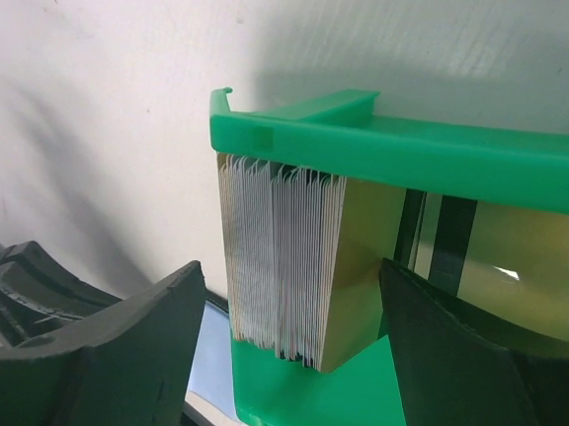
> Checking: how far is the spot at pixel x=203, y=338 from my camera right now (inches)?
10.9
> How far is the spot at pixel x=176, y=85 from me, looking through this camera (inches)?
8.3
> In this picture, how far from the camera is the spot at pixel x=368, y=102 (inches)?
5.9
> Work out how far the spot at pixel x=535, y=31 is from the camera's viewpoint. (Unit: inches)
4.8
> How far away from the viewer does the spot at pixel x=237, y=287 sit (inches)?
5.6
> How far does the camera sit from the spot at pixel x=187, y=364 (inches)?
4.8
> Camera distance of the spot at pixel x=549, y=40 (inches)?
4.8
